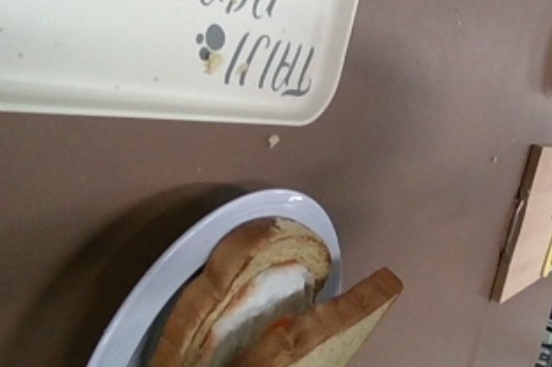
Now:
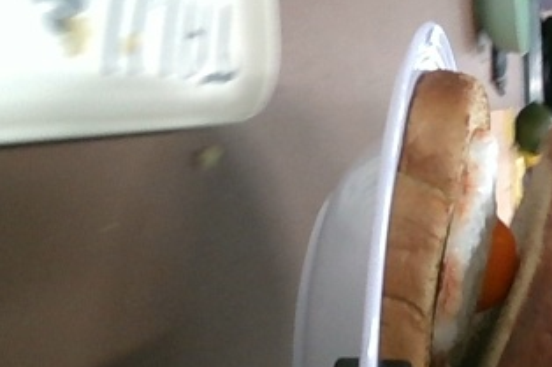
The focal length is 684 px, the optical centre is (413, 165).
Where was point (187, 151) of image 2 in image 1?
[261, 137]
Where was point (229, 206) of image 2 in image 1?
[278, 173]
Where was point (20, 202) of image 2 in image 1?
[159, 145]
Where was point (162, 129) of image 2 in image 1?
[247, 120]
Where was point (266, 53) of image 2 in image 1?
[332, 82]
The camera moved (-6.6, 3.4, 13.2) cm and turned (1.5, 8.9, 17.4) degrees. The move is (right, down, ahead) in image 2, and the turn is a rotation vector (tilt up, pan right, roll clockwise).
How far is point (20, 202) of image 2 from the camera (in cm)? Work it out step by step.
Match in image 1: (159, 145)
Lens distortion: small
Corrected for the turn = (159, 145) rotated by (-1.5, -8.9, -17.4) degrees = (40, 261)
Shift in y = 261 - 202 = 59 px
Pixels from centre = 261 - 165 = 96 px
Depth = (focal length * move down - pixels from centre * move ahead) / shift = (684 * 3.4 - 96 * 13.2) / 59 = (2325.6 - 1267.2) / 59 = 1058.4 / 59 = 17.9 cm
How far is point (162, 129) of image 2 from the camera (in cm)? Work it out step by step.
Match in image 1: (247, 120)
Lens distortion: small
Corrected for the turn = (247, 120) rotated by (-1.5, -8.9, -17.4) degrees = (127, 207)
Shift in y = 207 - 129 = 78 px
Pixels from centre = 207 - 165 = 42 px
Depth = (focal length * move down - pixels from centre * move ahead) / shift = (684 * 3.4 - 42 * 13.2) / 78 = (2325.6 - 554.4) / 78 = 1771.2 / 78 = 22.7 cm
